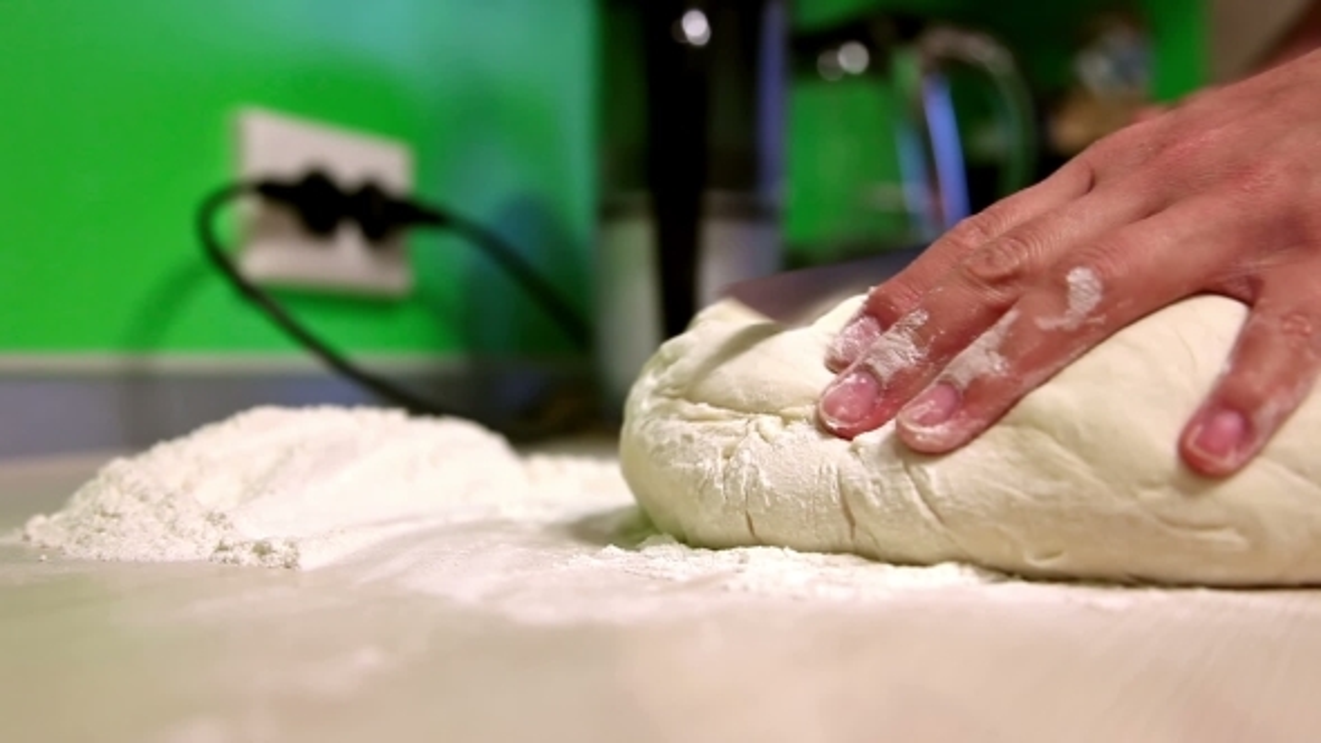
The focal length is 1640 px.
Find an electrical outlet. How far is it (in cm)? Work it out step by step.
Position in the image: (287, 233)
Opposite edges: (272, 113), (363, 294)
Apparent size = √((363 - 272)² + (294 - 113)²) = 203 px
Real size ≈ 11.0 cm
Distance = focal length · real size / apparent size = 1640 · 11.0 / 203 = 88.9 cm
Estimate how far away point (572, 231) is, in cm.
108.7
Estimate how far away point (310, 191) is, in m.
0.871
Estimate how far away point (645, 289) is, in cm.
93.5
